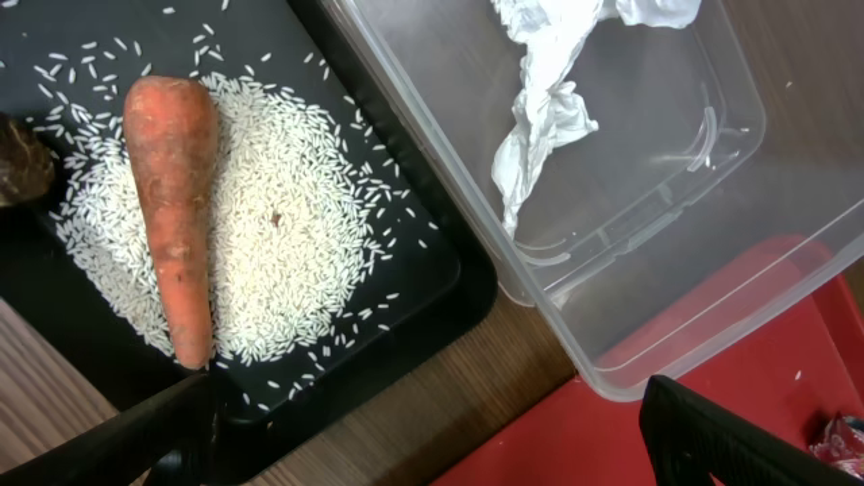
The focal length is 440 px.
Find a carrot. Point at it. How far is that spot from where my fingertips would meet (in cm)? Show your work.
Where the fingertips would meet: pixel (428, 398), depth ≈ 9.5 cm
Carrot: pixel (169, 112), depth ≈ 18.4 cm
Ahead = object depth - fingertip depth = 18.4 - 9.5 = 8.9 cm
Right of the fingertips ≈ -11.1 cm
Down from the fingertips ≈ -8.9 cm
Total distance = √(ahead² + right² + down²) = √(8.9² + (-11.1)² + (-8.9)²) = 16.8 cm
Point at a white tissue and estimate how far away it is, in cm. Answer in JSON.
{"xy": [550, 24], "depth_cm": 20.3}
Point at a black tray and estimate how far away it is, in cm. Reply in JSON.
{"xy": [46, 289], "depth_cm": 21.5}
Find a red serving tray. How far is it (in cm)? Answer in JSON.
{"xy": [785, 378], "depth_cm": 30.9}
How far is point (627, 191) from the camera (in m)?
0.26
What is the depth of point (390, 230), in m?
0.25
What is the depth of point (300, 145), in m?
0.23
